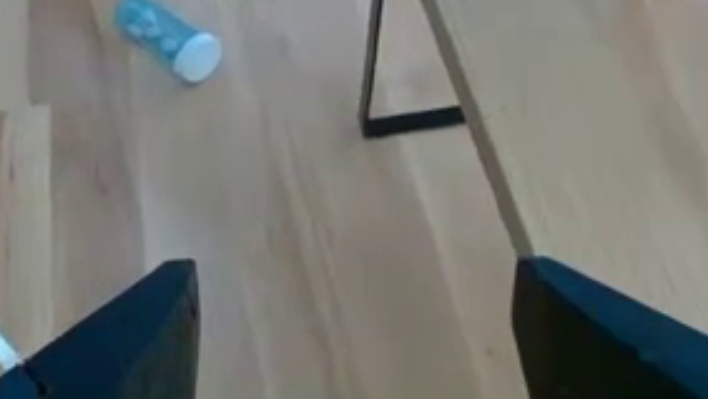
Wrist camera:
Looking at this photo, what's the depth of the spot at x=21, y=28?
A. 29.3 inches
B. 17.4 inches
B.
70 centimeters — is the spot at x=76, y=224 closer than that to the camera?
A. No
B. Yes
B.
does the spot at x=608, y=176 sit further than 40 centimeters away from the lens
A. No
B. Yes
A.
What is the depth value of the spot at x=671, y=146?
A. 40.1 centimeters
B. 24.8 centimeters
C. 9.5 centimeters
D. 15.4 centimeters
B.
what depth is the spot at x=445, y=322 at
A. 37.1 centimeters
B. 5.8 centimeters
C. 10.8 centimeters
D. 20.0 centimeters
A.
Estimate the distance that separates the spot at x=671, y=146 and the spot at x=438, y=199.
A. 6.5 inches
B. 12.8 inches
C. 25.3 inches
A.
